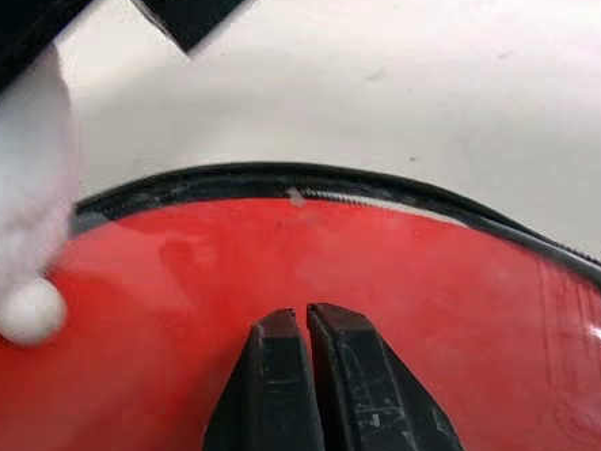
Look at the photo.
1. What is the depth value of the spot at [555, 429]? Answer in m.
0.095 metres
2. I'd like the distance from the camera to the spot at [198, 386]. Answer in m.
0.098 metres
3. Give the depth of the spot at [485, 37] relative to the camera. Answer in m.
0.263 metres
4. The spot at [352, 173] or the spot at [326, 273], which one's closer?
The spot at [326, 273]
